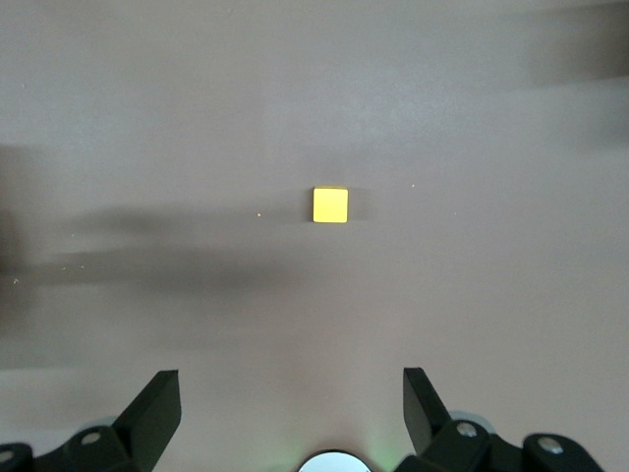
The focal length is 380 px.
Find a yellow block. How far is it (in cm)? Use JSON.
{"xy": [330, 199], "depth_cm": 55.8}
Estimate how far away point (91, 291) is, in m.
0.65
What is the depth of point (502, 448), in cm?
10.3
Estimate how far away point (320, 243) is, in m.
0.62
